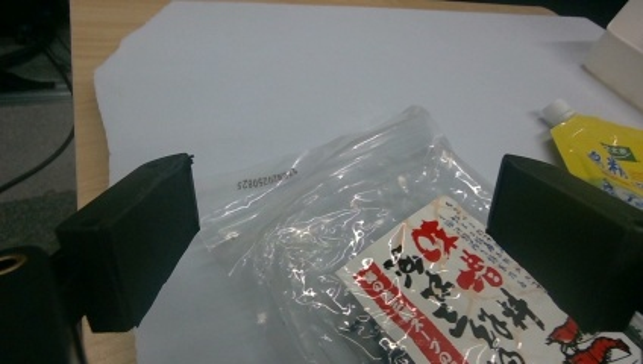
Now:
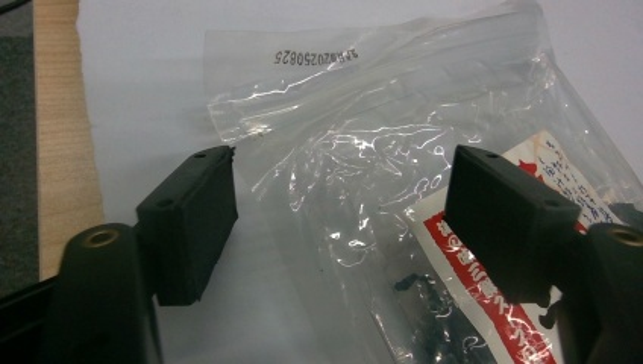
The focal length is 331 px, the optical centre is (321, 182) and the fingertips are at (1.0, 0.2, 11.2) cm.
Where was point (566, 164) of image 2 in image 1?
[464, 216]
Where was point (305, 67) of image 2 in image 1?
[260, 187]
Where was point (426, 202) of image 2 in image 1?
[354, 261]
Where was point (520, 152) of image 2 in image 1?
[422, 215]
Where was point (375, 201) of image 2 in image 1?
[315, 268]
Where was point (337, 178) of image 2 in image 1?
[286, 257]
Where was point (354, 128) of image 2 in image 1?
[293, 222]
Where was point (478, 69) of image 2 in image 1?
[384, 163]
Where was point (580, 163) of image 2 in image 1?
[475, 212]
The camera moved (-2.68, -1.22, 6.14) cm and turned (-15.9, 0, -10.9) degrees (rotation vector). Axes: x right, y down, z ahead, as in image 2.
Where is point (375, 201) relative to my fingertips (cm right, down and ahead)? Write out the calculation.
Match in image 1: (315, 268)
Lens distortion: small
With the camera's turn undone = (315, 268) rotated by (15.9, 0, 10.9) degrees = (308, 172)
Parallax in x = 308 − 375 = -67 px
Pixels from centre = 308 − 321 = -13 px
Depth = (focal length × move right − pixels from centre × move ahead) ÷ parallax = (331 × (-2.68) − (-13) × 6.14) ÷ (-67) = (-887.08 − (-79.82)) ÷ (-67) = -807.26 ÷ (-67) = 12.0 cm
Right of the camera = (x − centre x) × depth ÷ focal length = (375 − 321) × 12.0 ÷ 331 = 2.0 cm
Down from the camera = (y − centre y) × depth ÷ focal length = (201 − 182) × 12.0 ÷ 331 = 0.7 cm
From the fingertips = (right, down, depth) − fingertips = (2.0, 0.7, 12.0) − (1.0, 0.2, 11.2) = (1.0, 0.5, 0.8) cm
Is that point where the fingertips would close? maybe
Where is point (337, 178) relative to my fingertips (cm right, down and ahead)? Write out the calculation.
Match in image 1: (286, 257)
Lens distortion: small
With the camera's turn undone = (286, 257) rotated by (15.9, 0, 10.9) degrees = (282, 157)
Parallax in x = 282 − 337 = -55 px
Pixels from centre = 282 − 321 = -39 px
Depth = (focal length × move right − pixels from centre × move ahead) ÷ parallax = (331 × (-2.68) − (-39) × 6.14) ÷ (-55) = (-887.08 − (-239.46)) ÷ (-55) = -647.62 ÷ (-55) = 11.8 cm
Right of the camera = (x − centre x) × depth ÷ focal length = (337 − 321) × 11.8 ÷ 331 = 0.6 cm
Down from the camera = (y − centre y) × depth ÷ focal length = (178 − 182) × 11.8 ÷ 331 = -0.1 cm
From the fingertips = (right, down, depth) − fingertips = (0.6, -0.1, 11.8) − (1.0, 0.2, 11.2) = (-0.4, -0.3, 0.6) cm
Is that point where the fingertips would close? maybe
